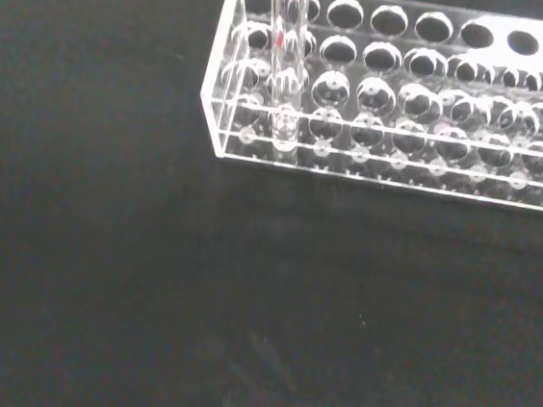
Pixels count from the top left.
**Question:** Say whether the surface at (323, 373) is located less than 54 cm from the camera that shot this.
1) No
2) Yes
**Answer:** 2

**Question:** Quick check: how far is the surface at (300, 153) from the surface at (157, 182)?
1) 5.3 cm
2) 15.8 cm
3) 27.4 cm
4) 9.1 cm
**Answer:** 4

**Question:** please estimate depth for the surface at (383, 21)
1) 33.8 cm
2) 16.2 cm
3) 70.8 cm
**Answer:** 1

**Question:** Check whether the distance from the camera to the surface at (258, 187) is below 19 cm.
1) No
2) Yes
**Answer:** 1

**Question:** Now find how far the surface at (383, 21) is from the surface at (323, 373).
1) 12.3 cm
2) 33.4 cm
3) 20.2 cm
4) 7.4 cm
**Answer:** 3

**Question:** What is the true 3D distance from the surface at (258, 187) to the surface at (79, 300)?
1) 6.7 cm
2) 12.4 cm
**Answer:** 2

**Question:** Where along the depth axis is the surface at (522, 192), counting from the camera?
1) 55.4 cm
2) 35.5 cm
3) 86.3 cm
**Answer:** 2

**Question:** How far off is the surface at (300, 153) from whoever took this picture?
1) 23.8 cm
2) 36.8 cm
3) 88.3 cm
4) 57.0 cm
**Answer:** 2

